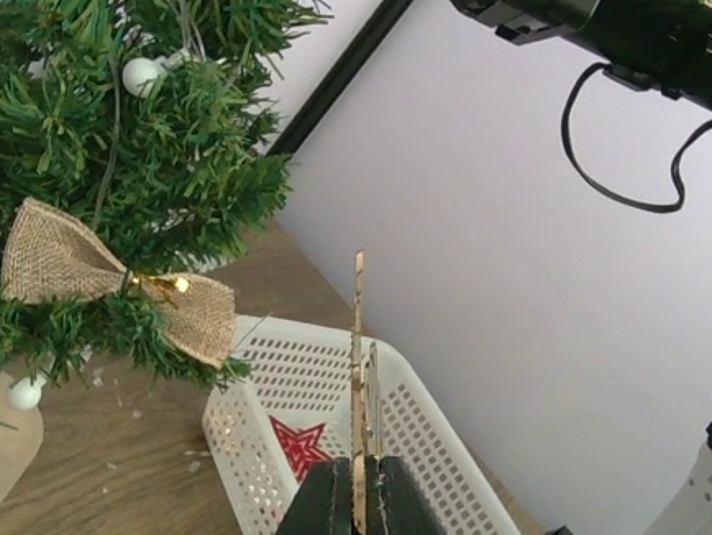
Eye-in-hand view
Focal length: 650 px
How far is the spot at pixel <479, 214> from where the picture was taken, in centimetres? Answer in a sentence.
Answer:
Along the camera's viewing axis, the spot at pixel <479, 214> is 96.2 centimetres out.
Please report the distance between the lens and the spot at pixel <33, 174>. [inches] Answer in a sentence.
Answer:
The depth of the spot at pixel <33, 174> is 10.2 inches.
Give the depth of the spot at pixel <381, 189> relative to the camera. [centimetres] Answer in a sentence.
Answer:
In this image, the depth of the spot at pixel <381, 189> is roughly 103.9 centimetres.
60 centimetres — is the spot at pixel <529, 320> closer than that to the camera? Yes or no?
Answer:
No.
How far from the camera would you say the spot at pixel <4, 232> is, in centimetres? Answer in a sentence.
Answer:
Along the camera's viewing axis, the spot at pixel <4, 232> is 28.2 centimetres out.
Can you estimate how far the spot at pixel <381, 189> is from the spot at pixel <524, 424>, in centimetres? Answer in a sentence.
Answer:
The direct distance between the spot at pixel <524, 424> and the spot at pixel <381, 189> works out to 42.1 centimetres.
